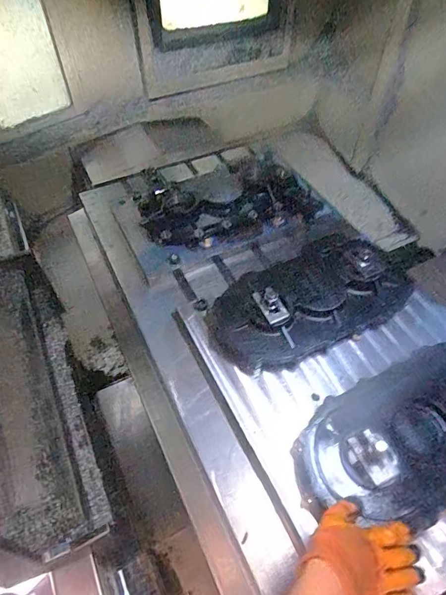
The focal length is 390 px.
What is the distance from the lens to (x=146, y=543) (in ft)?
2.841

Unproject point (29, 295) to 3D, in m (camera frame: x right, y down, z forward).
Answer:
(-0.472, -0.004, 0.967)

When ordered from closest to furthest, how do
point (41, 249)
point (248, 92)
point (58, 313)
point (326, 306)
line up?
point (326, 306) → point (58, 313) → point (41, 249) → point (248, 92)

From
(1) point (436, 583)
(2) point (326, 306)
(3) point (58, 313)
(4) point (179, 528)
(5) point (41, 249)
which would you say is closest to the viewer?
(1) point (436, 583)

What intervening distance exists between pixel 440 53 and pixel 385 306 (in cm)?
126.9

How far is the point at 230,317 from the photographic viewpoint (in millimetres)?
756

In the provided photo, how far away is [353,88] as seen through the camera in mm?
1669

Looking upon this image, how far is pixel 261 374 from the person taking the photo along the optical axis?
27.90 inches

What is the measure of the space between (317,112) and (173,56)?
2.363 ft

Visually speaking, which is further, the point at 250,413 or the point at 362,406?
the point at 250,413

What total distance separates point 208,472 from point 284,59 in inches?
63.70

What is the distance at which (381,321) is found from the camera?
0.757 metres

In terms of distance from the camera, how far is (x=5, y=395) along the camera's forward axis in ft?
2.501

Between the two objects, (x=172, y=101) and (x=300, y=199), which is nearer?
(x=300, y=199)

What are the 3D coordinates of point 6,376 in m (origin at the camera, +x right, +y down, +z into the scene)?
(-0.431, 0.156, 0.785)

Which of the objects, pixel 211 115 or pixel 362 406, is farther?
pixel 211 115

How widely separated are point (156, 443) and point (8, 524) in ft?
1.511

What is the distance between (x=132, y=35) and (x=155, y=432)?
1205 mm

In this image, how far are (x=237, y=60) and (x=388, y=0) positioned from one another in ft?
1.859

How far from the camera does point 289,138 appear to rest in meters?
1.890

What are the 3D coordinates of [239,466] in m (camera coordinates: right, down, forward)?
(0.027, 0.279, 0.652)

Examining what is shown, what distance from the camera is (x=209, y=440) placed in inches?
26.67

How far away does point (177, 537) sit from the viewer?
873 millimetres
